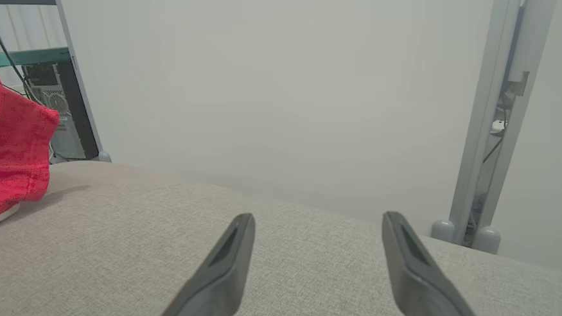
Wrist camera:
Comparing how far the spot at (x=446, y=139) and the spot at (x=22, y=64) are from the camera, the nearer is the spot at (x=446, y=139).
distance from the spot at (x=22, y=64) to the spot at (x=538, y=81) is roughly 151 centimetres
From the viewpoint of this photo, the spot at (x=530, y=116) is 43 centimetres away.
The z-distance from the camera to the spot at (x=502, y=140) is 46 centimetres.
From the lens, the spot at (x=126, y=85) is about 83 centimetres away.
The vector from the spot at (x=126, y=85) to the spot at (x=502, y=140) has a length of 82 centimetres.
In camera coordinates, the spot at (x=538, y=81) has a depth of 42 centimetres.
